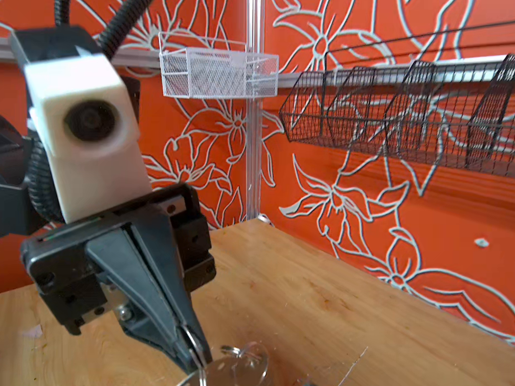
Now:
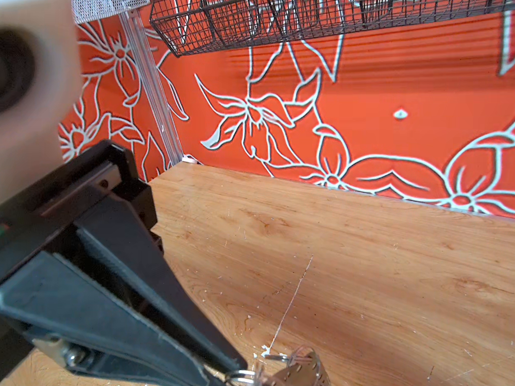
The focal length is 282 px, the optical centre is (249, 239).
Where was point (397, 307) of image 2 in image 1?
out of view
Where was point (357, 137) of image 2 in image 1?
[432, 250]
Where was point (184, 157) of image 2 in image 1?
[259, 215]
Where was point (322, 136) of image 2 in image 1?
[396, 237]
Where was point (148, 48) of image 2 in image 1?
[260, 124]
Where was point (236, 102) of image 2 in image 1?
[322, 185]
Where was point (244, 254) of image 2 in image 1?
[302, 320]
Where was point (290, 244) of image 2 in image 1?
[347, 326]
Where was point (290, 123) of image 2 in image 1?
[368, 218]
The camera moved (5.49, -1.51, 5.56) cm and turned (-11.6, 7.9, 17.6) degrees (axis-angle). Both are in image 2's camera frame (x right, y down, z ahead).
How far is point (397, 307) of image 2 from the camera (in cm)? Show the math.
Match in image 1: out of view, so can't triangulate
Depth by eye ≈ 35.7 cm
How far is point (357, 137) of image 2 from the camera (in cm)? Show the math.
Match in image 1: (432, 250)
Lens distortion: small, but non-square pixels can throw off triangulation
Depth by eye ≈ 53.9 cm
